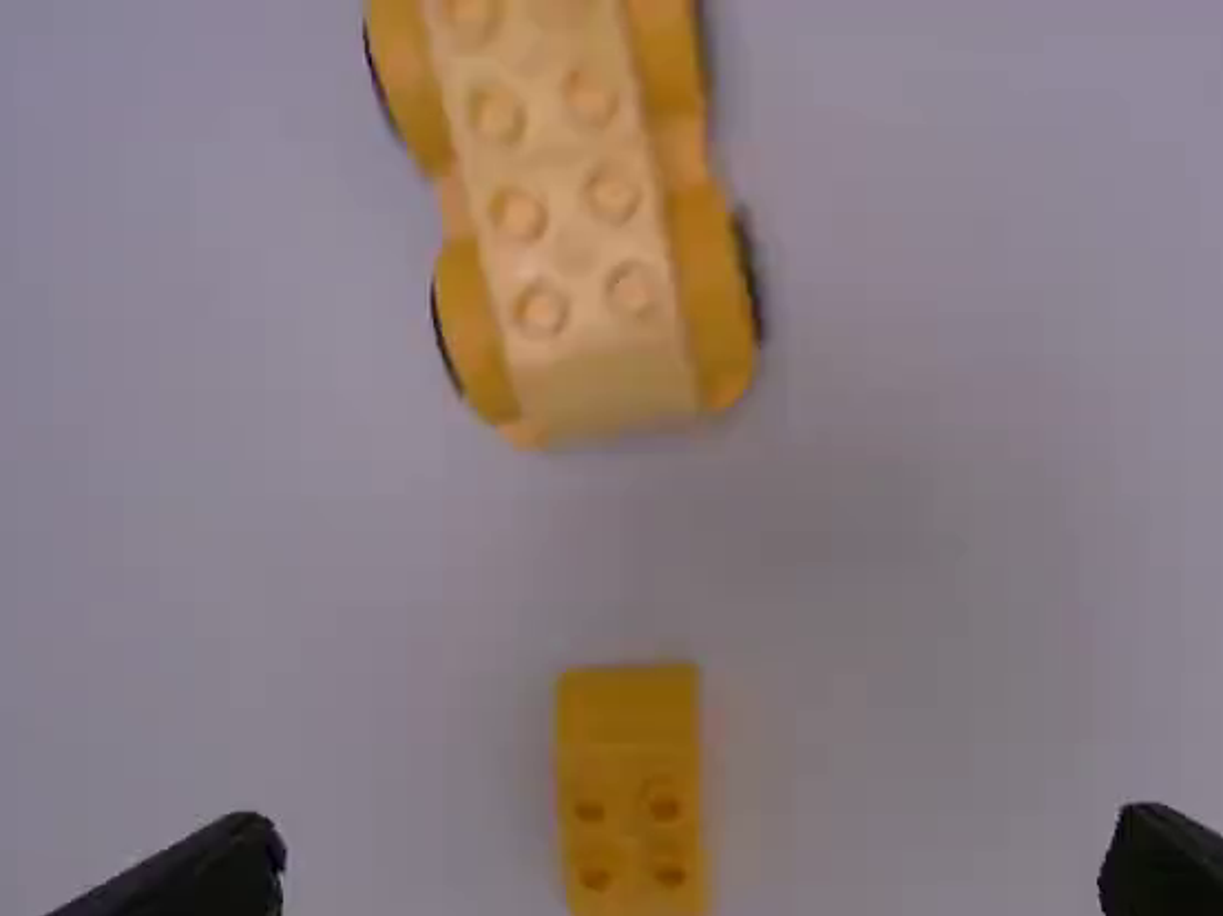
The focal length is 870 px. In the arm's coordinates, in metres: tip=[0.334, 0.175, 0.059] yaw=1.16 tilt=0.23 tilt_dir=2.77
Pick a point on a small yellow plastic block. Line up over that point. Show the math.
Small yellow plastic block: at (629, 764)
Going straight down, the gripper lands at: (704, 603)
Error right in the picture ≈ -0.015 m
Error up in the picture ≈ -0.025 m
Picture right, in the arm's axes = (cos(yaw), sin(yaw)) = (cos(1.16), sin(1.16)) = (0.399, 0.917)
Picture up, in the arm's axes = (-sin(yaw), cos(yaw)) = (-0.917, 0.399)
Move = error right * picture right + error up * picture up = -0.015 * (0.399, 0.917) + (-0.025) * (-0.917, 0.399) = (0.017, -0.024) m
Target = tip + move = (0.334, 0.175) + (0.017, -0.024) = (0.351, 0.151) m
Distance to move = sqrt(0.017^2 + (-0.024)^2) = 0.029 m
Lined up before moving (within 0.02 m)? 0.029 >= 0.02, so no
